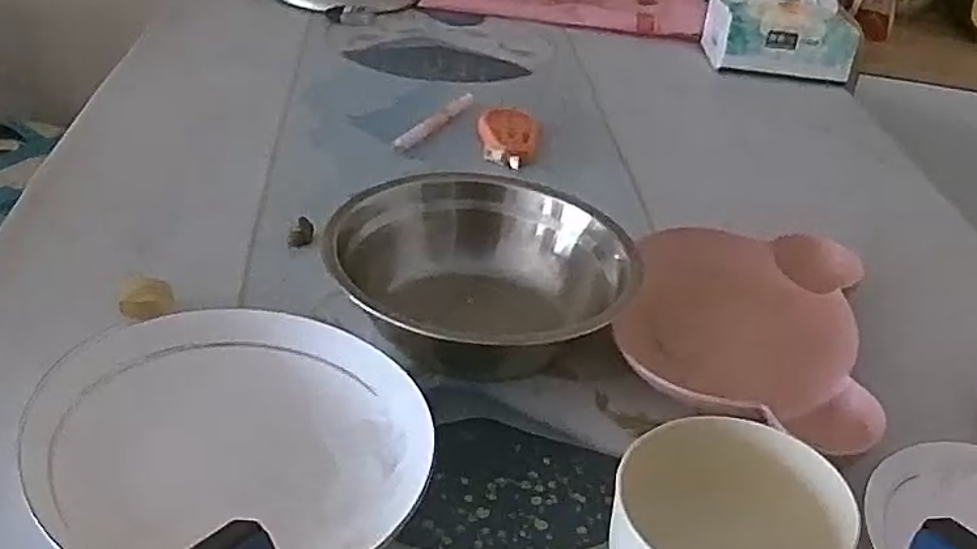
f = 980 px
After a pan to centre the white bowl located at (731, 523) that stops halfway, on which side of centre does the white bowl located at (731, 523) remain, right or left?
right
If something struck the white bowl located at (731, 523) on its left as seen in the photo, would the white bowl located at (731, 523) move toward the middle or the edge of the frame?
the edge
